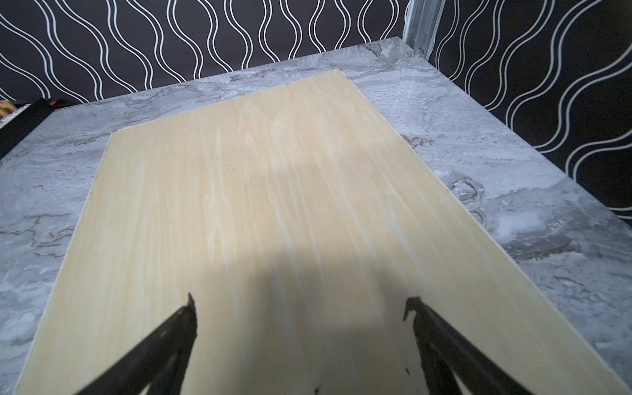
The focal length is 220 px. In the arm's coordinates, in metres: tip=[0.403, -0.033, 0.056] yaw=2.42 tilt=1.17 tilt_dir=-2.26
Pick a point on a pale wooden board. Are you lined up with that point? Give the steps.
Pale wooden board: at (266, 200)
Where the gripper would land if it went straight down: (313, 338)
Error right in the picture ~ -0.038 m
Error up in the picture ~ 0.093 m
Picture right, in the arm's axes = (cos(yaw), sin(yaw)) = (cos(2.42), sin(2.42)) = (-0.751, 0.661)
Picture up, in the arm's axes = (-sin(yaw), cos(yaw)) = (-0.661, -0.751)
Move = error right * picture right + error up * picture up = -0.038 * (-0.751, 0.661) + 0.093 * (-0.661, -0.751) = (-0.033, -0.095) m
Target = tip + move = (0.403, -0.033) + (-0.033, -0.095) = (0.370, -0.128) m
Distance to move = sqrt((-0.033)**2 + (-0.095)**2) = 0.101 m
Lined up (within 0.02 m)? 0.101 >= 0.02, so no
